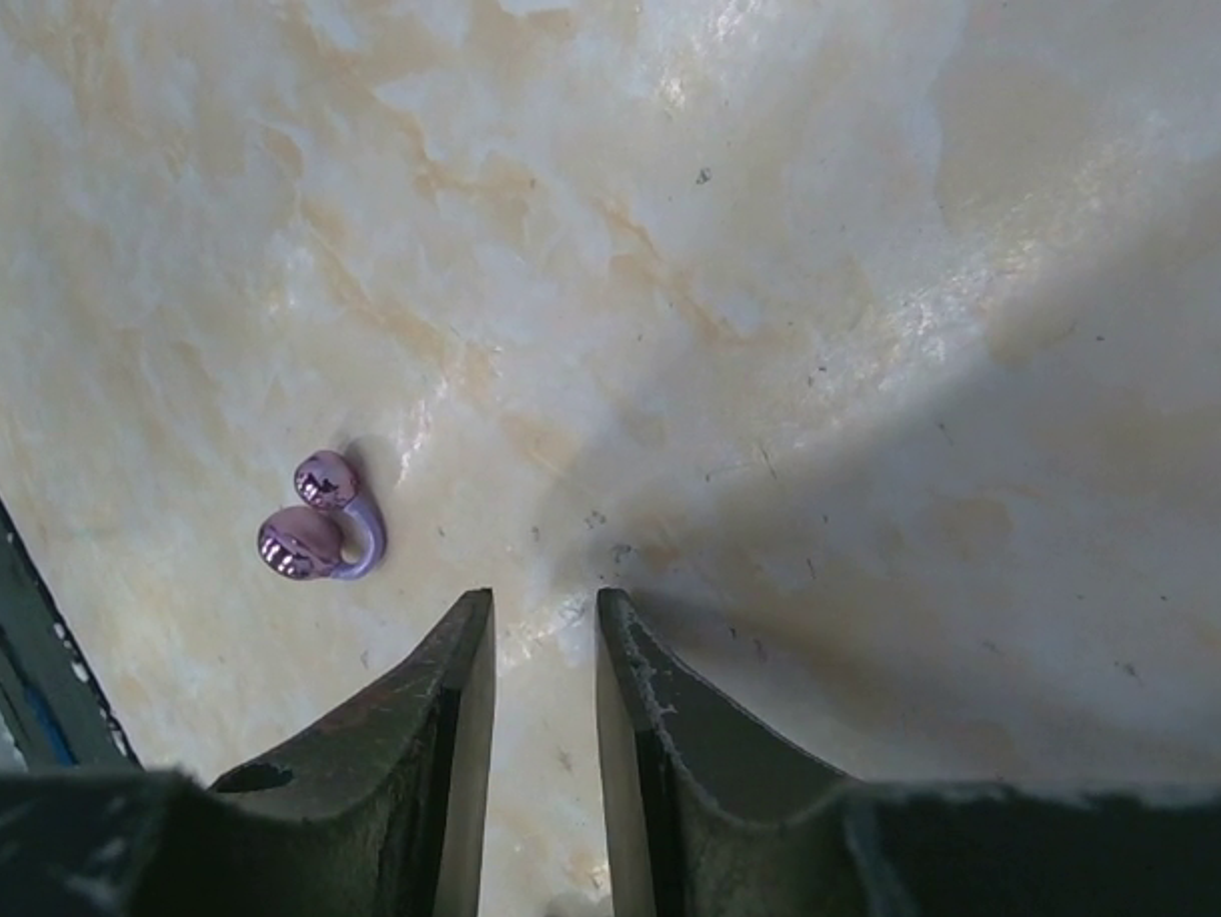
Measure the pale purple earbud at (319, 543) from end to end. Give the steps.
Physical span ≈ 2.6 cm
Edges: (297, 580), (359, 479)
Apparent span = √((359 − 297)² + (580 − 479)²) = 119 px
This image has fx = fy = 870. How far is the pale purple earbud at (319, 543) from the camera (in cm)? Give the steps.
Depth = focal length × physical span / apparent span = 870 × 2.6 / 119 = 19.0 cm
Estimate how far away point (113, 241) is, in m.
0.23
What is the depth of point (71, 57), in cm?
21.9
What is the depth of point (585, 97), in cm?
12.8
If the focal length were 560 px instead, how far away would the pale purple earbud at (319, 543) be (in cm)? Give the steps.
Depth = focal length × physical span / apparent span = 560 × 2.6 / 119 = 12.2 cm
